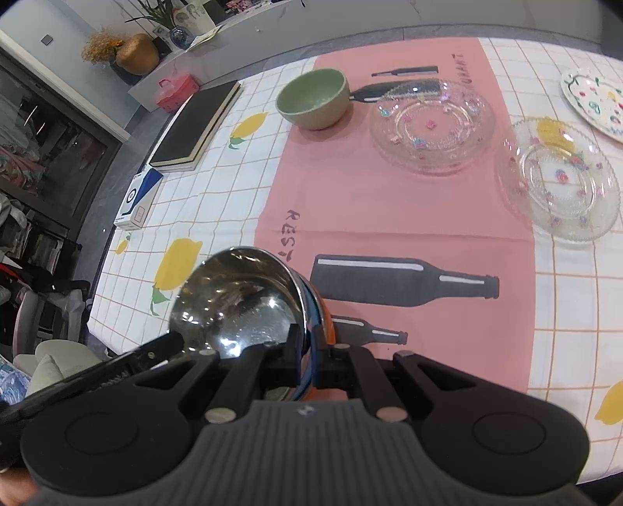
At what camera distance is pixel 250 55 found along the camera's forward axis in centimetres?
135.7

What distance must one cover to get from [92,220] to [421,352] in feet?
7.392

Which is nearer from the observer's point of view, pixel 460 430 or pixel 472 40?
pixel 460 430

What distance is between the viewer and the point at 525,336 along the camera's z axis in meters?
0.178

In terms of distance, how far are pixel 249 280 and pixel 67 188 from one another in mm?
2647

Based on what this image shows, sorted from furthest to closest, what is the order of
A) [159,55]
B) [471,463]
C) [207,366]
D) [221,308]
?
[159,55]
[221,308]
[207,366]
[471,463]

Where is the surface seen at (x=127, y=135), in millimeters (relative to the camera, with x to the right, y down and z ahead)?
(-1520, -1075, 1964)

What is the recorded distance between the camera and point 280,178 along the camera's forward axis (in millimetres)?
352

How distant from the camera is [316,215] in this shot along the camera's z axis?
307 mm

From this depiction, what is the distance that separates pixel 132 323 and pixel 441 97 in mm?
538

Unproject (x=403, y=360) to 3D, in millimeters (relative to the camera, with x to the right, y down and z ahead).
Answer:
(31, 31, 85)

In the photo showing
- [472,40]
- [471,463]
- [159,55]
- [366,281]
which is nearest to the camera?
[471,463]

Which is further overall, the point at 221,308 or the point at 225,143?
the point at 225,143

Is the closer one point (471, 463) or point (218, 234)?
point (471, 463)

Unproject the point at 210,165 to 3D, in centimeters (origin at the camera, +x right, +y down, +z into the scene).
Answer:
(-15.5, -15.6, 43.5)

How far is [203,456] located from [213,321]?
0.505 feet

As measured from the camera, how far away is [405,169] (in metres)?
0.280

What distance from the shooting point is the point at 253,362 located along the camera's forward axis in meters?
0.085

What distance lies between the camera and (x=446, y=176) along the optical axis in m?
0.257

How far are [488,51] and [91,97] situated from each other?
2569mm

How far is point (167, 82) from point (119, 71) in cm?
56.7

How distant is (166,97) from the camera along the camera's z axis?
1.531 metres

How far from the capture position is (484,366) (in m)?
0.187
